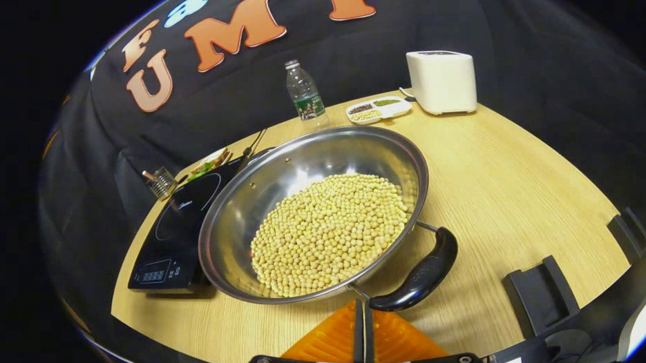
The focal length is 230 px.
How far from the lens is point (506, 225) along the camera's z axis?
16.7cm

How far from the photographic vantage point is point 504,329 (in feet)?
0.288

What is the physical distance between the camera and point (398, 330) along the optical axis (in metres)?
0.085

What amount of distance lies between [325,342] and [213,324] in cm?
20.6

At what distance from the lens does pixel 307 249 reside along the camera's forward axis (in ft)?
0.745

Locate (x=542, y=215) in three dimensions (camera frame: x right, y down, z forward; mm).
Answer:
(238, 33, 150)

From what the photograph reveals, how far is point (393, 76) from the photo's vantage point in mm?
716

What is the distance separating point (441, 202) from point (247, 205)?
256mm

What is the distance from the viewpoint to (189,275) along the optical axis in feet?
0.737

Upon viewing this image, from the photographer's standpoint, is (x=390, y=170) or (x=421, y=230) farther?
(x=390, y=170)

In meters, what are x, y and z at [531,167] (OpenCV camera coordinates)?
(0.290, -0.037, 0.209)

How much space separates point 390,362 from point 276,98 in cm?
86.3

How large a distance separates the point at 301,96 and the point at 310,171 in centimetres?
22.8

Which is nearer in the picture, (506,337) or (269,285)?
(506,337)

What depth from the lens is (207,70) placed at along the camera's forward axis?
0.647 m

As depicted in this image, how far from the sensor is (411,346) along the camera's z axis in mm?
68

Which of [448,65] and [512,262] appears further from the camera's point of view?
[448,65]

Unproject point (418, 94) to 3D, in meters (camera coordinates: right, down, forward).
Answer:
(0.219, -0.252, 0.468)

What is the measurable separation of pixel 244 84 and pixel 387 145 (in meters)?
0.702

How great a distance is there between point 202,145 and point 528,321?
1045 mm

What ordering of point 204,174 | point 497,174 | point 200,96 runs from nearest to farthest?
point 497,174
point 204,174
point 200,96

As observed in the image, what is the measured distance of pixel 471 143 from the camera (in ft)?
0.989

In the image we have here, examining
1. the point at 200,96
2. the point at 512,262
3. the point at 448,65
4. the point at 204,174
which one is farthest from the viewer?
the point at 200,96
